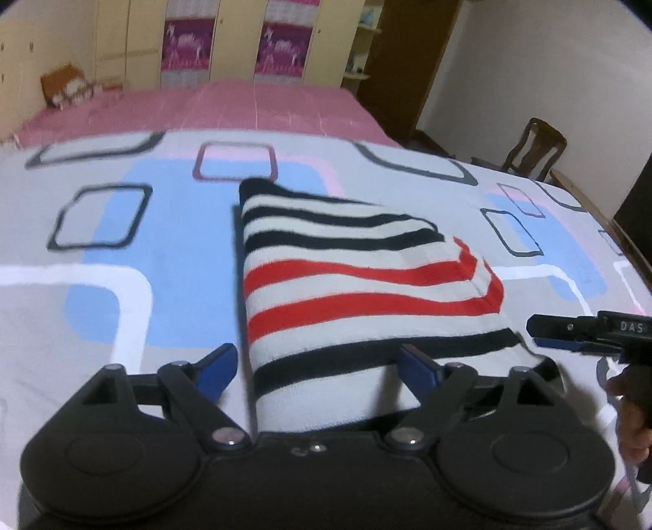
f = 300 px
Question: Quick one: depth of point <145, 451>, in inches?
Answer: 1.9

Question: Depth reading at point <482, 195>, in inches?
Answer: 19.2

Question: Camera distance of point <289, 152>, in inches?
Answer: 16.5

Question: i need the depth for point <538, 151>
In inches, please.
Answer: 70.2

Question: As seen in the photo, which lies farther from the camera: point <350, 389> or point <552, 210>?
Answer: point <552, 210>

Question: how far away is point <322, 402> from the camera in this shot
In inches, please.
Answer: 5.8

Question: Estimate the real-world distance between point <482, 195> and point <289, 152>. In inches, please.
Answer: 13.7

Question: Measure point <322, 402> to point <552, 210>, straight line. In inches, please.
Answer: 29.5

